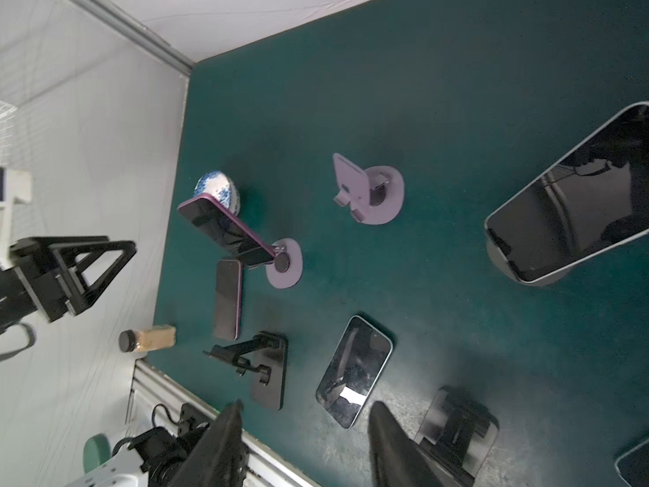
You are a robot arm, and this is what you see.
Q: lateral offset of the lilac stand at column 382, row 195 from the end effector's fingertips. -> Right by 11.9 cm
Q: lateral offset of the purple phone at column 202, row 210 from the end effector's fingertips. -> Left by 13.3 cm
